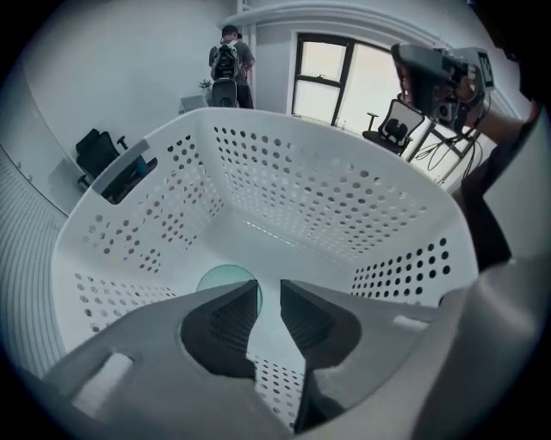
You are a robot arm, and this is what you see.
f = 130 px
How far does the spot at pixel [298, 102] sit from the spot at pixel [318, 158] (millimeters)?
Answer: roughly 3190 millimeters
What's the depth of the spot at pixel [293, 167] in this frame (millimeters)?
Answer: roughly 163 millimeters
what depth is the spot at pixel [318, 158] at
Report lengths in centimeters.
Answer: roughly 13.8 centimeters
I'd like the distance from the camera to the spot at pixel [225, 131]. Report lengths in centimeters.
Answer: roughly 16.5 centimeters
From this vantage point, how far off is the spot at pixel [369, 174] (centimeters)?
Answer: roughly 12.0 centimeters
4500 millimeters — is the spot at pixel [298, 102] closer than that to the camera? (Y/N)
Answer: Y
